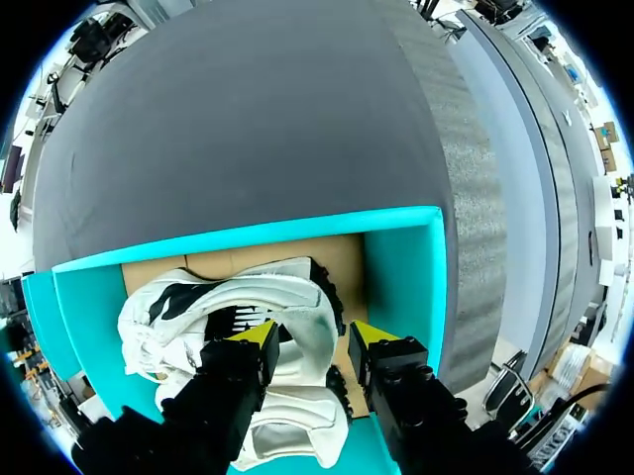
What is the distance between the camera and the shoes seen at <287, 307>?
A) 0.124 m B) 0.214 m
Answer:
A) 0.124 m
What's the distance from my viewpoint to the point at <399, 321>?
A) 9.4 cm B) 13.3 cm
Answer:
B) 13.3 cm
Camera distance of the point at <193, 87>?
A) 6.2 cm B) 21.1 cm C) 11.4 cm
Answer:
B) 21.1 cm
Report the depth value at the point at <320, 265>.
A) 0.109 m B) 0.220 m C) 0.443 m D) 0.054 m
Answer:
B) 0.220 m
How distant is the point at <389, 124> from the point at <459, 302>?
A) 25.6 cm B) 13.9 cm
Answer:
A) 25.6 cm
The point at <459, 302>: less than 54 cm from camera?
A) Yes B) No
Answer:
A) Yes
